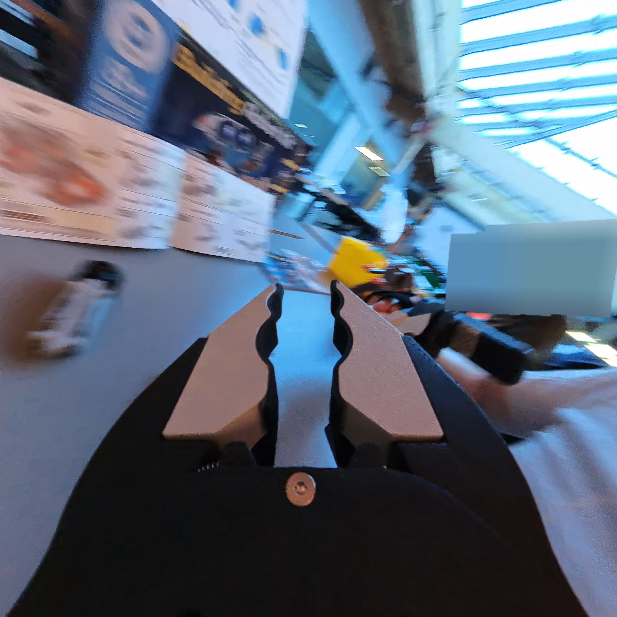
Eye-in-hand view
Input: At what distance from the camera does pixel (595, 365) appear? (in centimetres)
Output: Roughly 99.4 cm from the viewpoint.
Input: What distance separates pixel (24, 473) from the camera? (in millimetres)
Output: Roughly 135 mm.
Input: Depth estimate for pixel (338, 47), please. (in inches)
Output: About 177.0 in.
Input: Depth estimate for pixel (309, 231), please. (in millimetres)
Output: Depth: 1012 mm.
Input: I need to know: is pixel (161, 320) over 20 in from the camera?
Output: Nope.
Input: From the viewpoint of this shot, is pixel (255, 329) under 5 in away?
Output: Yep.
